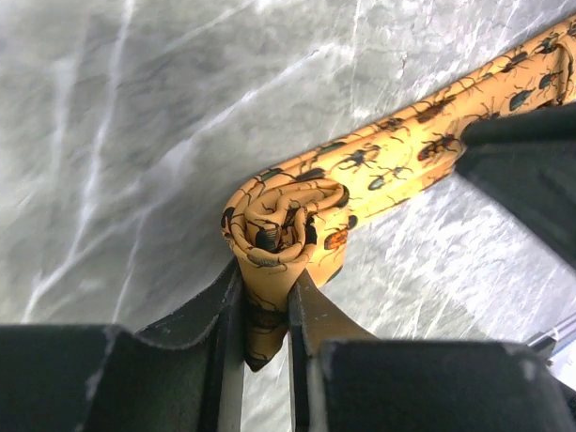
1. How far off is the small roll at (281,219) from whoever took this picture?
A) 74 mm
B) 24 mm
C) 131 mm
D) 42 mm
C)
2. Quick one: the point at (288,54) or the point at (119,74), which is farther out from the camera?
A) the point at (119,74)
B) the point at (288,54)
B)
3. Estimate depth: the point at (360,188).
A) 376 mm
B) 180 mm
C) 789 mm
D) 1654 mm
B)
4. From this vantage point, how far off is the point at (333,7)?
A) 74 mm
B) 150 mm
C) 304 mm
B)
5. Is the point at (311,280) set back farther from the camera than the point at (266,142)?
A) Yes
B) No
B)
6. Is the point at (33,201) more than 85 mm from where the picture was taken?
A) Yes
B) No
A)
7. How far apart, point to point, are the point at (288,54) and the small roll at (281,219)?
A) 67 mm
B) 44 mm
A)
